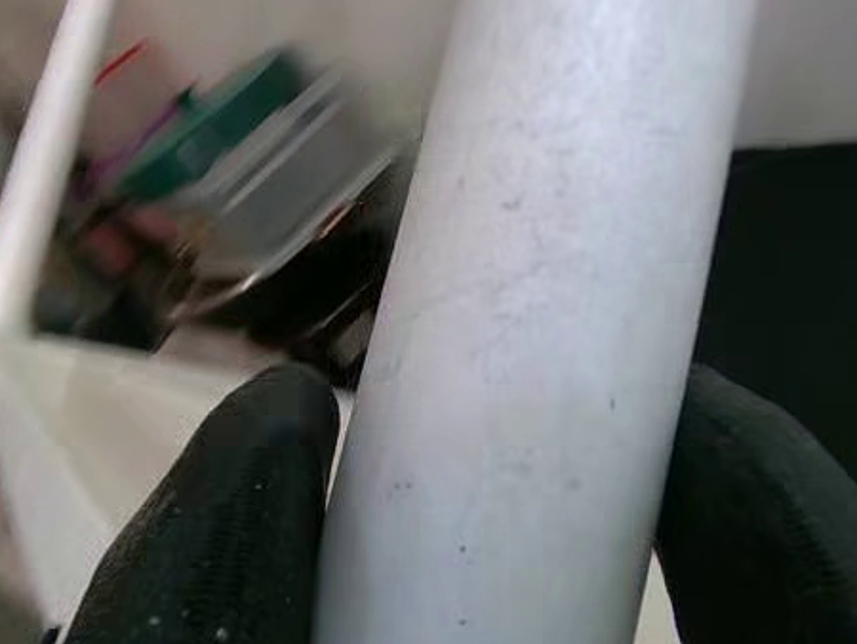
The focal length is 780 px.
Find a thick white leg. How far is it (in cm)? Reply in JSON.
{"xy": [557, 275], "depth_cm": 7.4}
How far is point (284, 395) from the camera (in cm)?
8.6
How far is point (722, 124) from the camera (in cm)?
8.3
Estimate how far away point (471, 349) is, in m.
0.075
